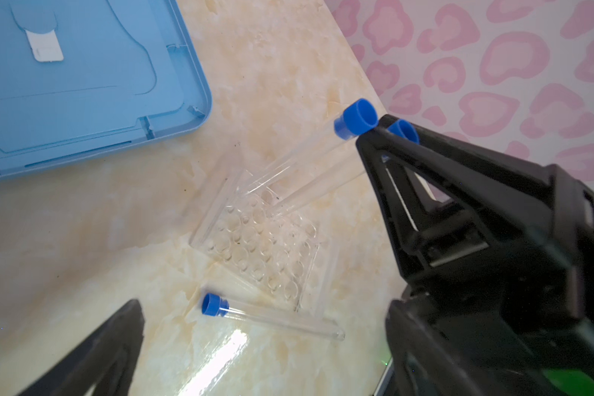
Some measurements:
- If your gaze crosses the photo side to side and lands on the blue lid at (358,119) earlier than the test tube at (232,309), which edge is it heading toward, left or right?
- left
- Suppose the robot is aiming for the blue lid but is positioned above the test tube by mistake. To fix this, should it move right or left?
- right
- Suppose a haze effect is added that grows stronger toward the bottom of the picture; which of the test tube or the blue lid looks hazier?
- the test tube
